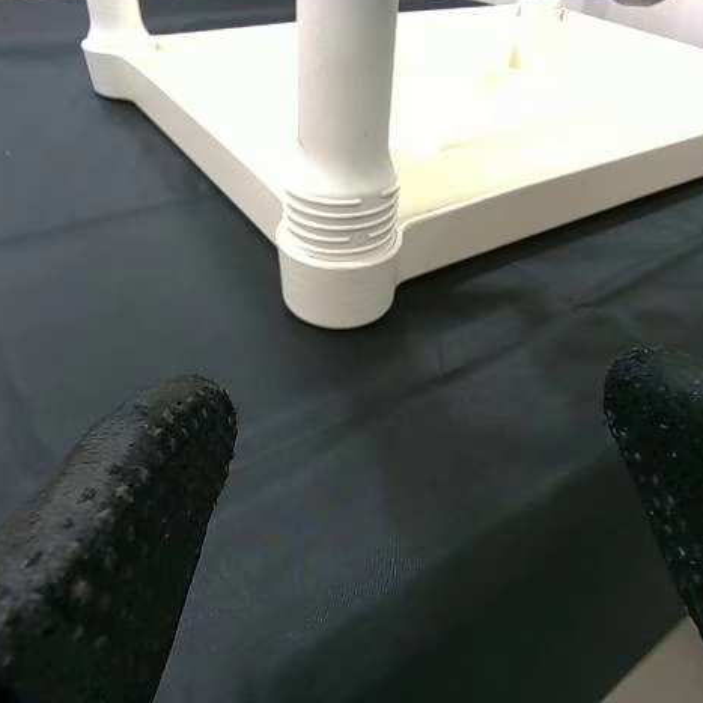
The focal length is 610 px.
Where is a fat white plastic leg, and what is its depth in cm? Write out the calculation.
Location: (116, 29)
Opposite edges: (86, 39), (148, 39)
Size in pixels = 148 - 86 = 62 px
Real size ~ 4.3 cm
Depth = focal length * real size / size in pixels = 610 * 4.3 / 62 = 42.3 cm
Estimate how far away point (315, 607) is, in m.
0.17
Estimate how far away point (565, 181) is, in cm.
31.2
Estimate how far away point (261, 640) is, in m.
0.16
